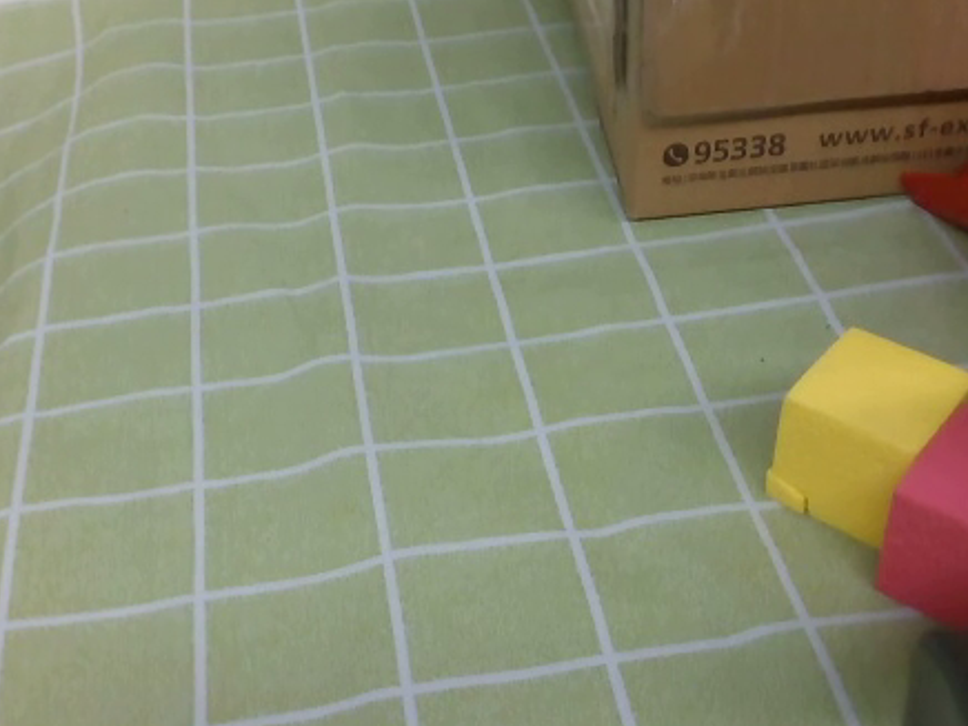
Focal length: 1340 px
[INFO] the yellow cube depth (from camera): 13.1 inches
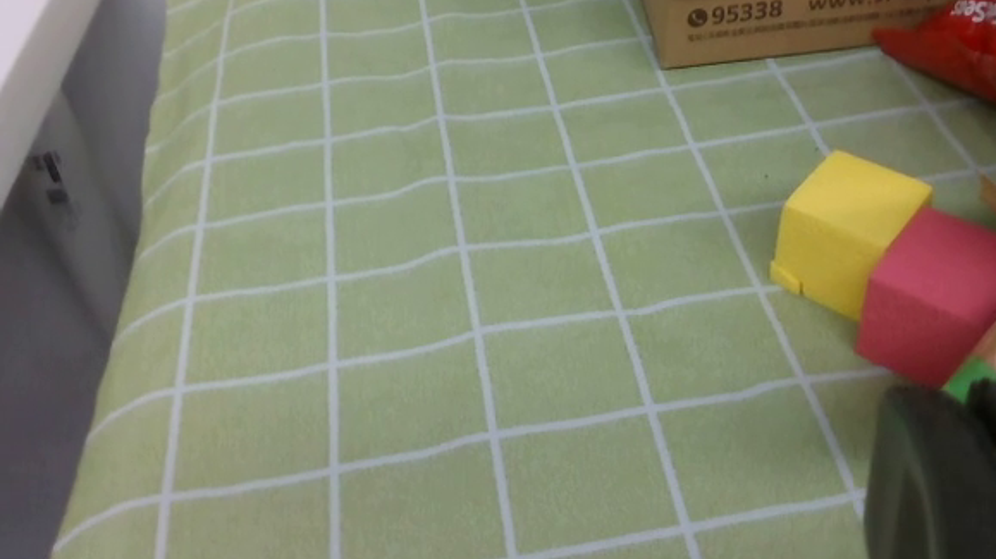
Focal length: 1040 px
[INFO] the yellow cube depth (from camera): 13.1 inches
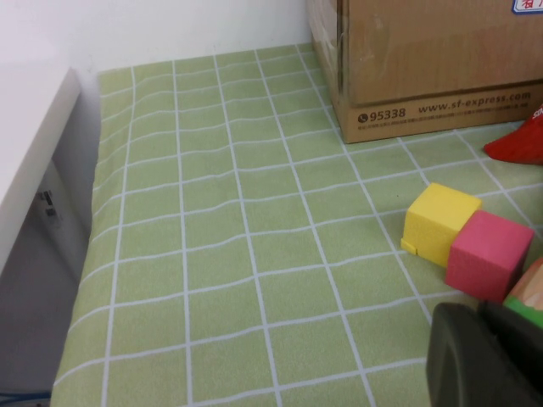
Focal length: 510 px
[INFO] the yellow cube depth (from camera): 12.9 inches
